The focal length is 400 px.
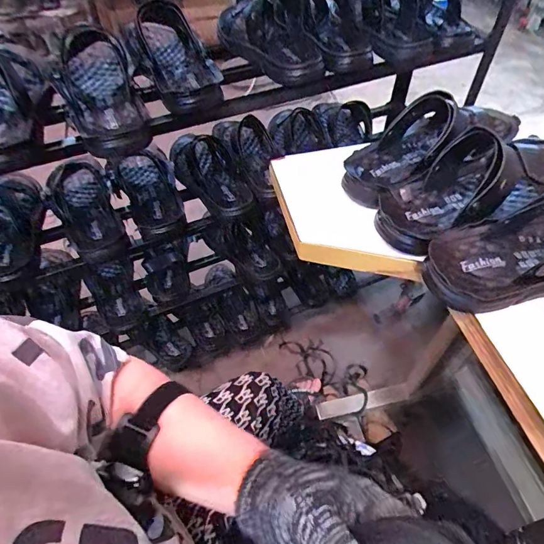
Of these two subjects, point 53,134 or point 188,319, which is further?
point 188,319

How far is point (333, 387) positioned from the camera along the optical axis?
114.9 centimetres

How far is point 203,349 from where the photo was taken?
1.130 meters

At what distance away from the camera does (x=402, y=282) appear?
4.157ft

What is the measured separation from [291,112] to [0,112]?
536 millimetres

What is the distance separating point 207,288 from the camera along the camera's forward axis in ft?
3.429

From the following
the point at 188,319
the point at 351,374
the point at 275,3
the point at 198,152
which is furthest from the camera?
the point at 351,374

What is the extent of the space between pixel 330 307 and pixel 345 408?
0.955 feet

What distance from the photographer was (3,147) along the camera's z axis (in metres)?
0.509

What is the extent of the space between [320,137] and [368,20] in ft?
0.813

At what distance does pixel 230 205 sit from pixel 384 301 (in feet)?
2.279

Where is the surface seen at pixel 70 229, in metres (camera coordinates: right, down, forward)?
(-0.377, -0.079, 0.739)

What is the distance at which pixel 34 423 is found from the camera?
0.248 m

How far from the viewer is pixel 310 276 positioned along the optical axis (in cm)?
108.3

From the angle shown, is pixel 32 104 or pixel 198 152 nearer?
pixel 32 104

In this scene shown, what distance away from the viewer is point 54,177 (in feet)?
2.492

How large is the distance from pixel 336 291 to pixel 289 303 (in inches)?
5.62

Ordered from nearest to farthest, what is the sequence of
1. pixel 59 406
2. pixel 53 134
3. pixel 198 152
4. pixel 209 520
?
pixel 59 406
pixel 209 520
pixel 53 134
pixel 198 152

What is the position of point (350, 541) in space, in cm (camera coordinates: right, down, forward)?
(4.4, 15.2, 22.3)

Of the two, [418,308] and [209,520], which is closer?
[209,520]

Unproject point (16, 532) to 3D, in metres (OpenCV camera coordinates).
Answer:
(-0.137, 0.140, 0.212)

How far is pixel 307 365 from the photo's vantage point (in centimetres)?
123.8

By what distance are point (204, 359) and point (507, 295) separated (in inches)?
34.13
